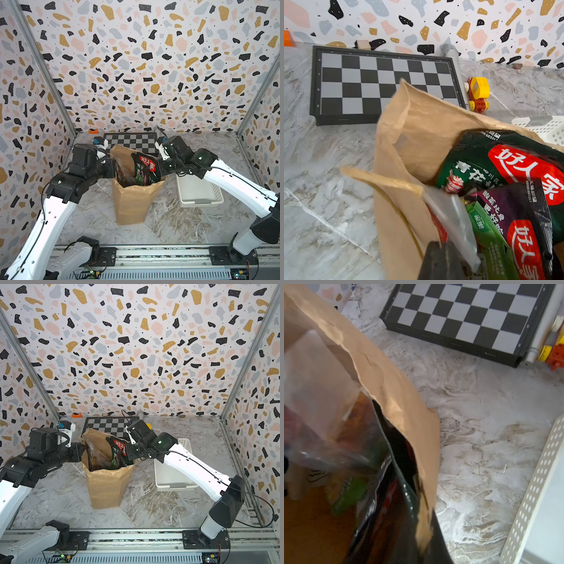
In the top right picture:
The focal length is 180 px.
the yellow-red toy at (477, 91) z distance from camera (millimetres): 486
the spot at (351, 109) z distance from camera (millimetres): 404
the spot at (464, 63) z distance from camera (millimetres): 604
